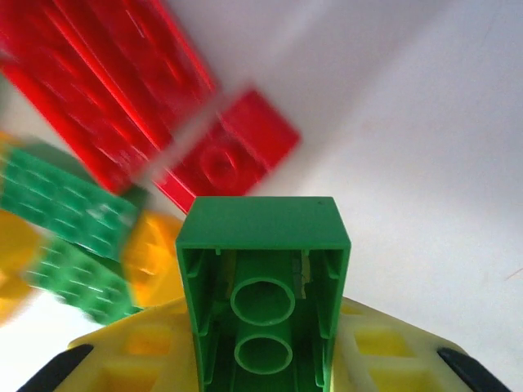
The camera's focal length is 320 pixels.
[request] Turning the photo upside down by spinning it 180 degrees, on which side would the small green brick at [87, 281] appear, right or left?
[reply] Right
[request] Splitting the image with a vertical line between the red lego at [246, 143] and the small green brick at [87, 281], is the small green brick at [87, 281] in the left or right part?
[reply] Left
